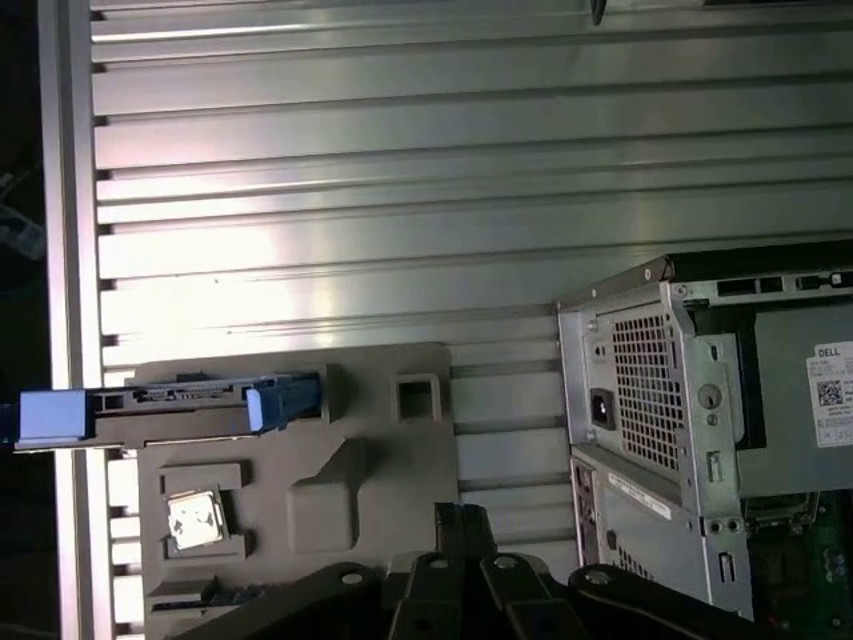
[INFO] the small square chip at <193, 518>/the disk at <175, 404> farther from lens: The small square chip.
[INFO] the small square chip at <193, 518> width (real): 4 cm.
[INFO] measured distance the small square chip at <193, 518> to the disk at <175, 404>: 17 cm.
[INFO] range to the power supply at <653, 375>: 26 cm.
